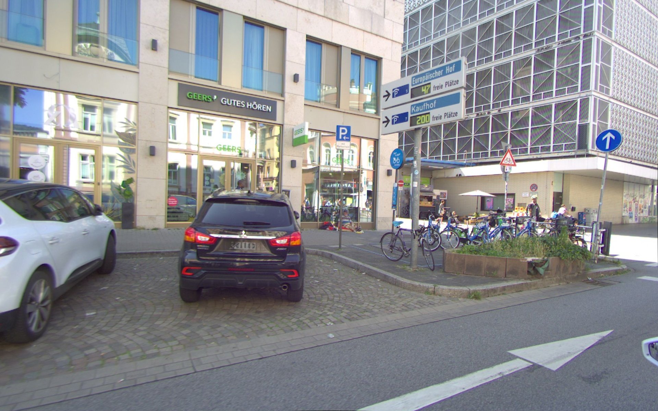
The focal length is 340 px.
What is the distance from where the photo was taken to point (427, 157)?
2997 cm

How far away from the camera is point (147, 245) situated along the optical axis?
26.9ft

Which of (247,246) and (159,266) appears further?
(159,266)

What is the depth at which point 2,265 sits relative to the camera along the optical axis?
10.5 ft

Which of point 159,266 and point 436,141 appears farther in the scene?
point 436,141

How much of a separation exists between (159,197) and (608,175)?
113ft

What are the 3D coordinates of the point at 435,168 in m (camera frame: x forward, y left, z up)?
(32.84, -10.12, 3.66)

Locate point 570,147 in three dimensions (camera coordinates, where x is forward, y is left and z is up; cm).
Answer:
(2567, -1815, 439)

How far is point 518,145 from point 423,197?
8832 mm

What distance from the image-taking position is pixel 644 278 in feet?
24.8

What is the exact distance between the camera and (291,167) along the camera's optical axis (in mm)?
13616

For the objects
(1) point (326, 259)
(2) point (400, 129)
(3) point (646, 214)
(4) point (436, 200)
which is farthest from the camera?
(3) point (646, 214)

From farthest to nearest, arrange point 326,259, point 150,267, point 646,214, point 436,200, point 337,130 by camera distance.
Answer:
point 646,214 > point 436,200 > point 337,130 > point 326,259 > point 150,267

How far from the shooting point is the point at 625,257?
1062 cm

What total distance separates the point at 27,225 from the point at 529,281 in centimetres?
810

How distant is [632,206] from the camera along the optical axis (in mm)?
31531

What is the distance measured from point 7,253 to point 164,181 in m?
8.74

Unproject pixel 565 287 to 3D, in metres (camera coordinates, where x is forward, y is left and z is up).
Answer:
(6.80, -4.72, -1.54)

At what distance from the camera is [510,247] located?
7.52m

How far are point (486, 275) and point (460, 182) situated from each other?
25548 millimetres

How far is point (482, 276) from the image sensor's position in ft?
22.3

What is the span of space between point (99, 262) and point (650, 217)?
148 ft

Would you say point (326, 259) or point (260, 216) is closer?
point (260, 216)
